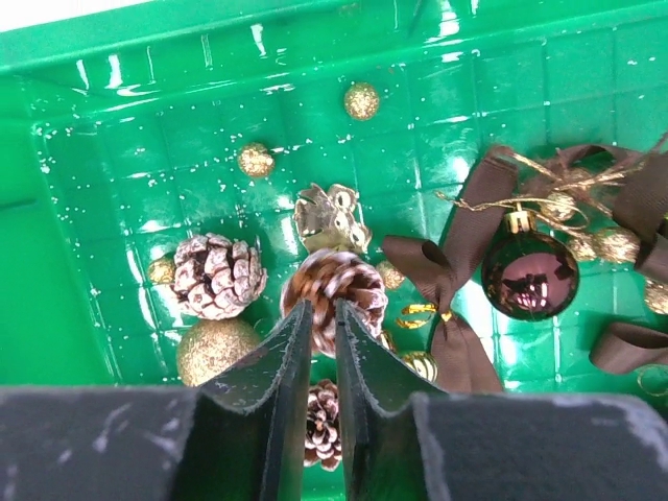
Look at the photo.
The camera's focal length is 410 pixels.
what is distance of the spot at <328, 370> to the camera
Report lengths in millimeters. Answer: 203 millimeters
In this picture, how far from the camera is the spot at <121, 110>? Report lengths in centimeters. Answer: 17.8 centimeters
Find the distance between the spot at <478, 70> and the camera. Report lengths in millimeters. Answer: 167 millimeters
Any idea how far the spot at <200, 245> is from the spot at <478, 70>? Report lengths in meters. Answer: 0.135 meters
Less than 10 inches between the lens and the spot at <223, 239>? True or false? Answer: true
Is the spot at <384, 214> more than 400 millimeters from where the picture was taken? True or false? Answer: false
